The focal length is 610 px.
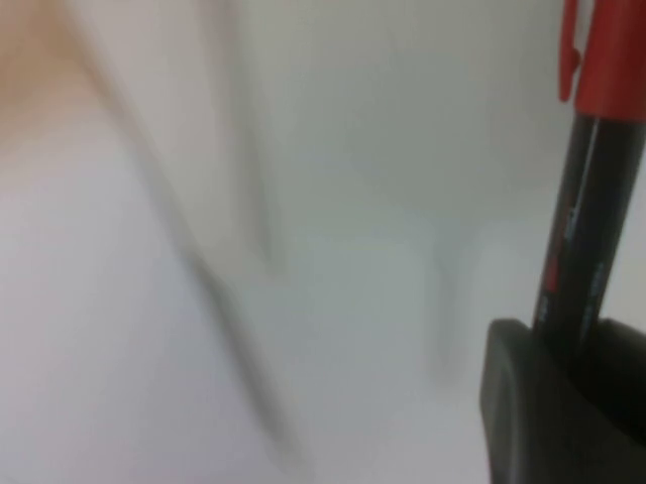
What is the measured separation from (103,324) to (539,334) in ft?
0.501

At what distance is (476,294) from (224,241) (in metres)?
0.084

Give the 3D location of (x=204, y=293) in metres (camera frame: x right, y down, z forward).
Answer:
(-0.038, 0.015, 0.207)

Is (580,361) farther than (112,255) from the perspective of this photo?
No

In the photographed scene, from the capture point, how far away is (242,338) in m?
0.204

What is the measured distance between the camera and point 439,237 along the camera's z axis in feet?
0.636

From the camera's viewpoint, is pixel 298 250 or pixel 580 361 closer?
pixel 580 361

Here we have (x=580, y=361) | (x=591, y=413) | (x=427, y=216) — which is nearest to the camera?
(x=591, y=413)

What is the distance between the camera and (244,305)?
205mm

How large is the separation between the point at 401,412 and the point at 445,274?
47 millimetres

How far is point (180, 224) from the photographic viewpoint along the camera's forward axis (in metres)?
0.207

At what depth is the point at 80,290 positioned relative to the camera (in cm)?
20.9

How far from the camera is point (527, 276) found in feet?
0.625

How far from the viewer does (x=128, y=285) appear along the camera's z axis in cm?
21.1

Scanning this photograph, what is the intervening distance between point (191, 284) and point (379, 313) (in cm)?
6.4

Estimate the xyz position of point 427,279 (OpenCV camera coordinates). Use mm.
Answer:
(36, 10, 195)

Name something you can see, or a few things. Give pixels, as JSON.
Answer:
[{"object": "pen", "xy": [582, 216]}]

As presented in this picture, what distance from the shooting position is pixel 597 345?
4.18 inches
